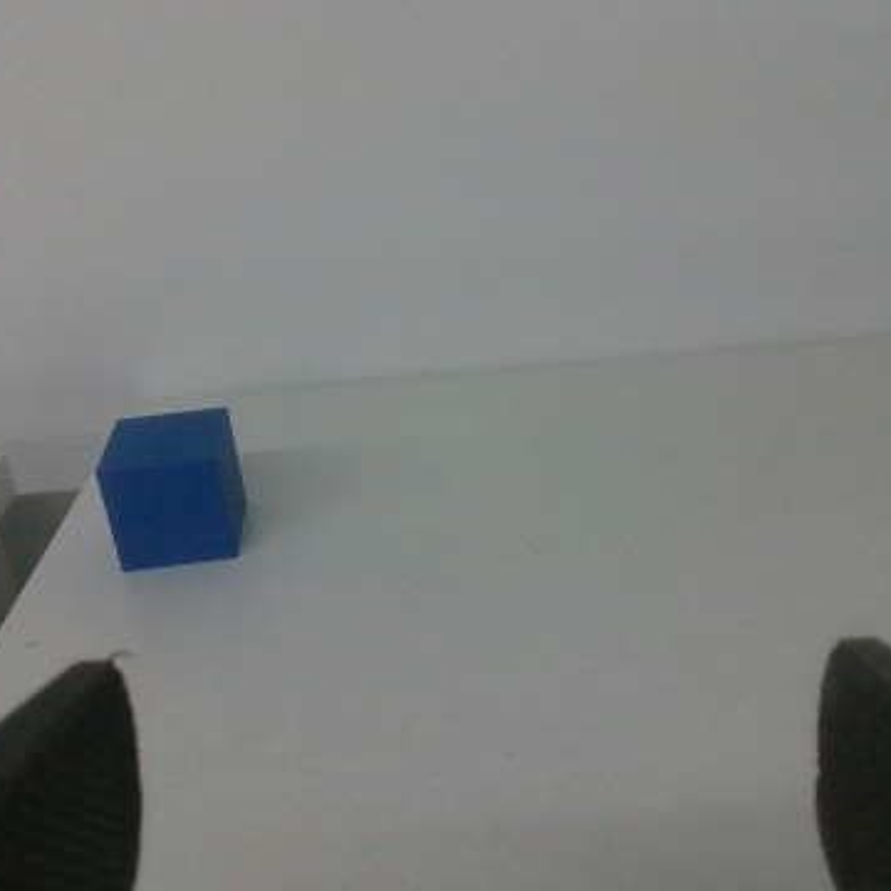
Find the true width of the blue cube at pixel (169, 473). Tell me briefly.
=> About 5.8 centimeters across.
